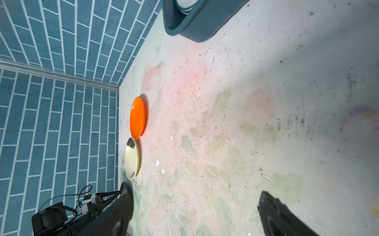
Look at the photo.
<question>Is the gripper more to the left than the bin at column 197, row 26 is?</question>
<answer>yes</answer>
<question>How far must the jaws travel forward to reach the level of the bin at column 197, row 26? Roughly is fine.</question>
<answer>0.19 meters</answer>
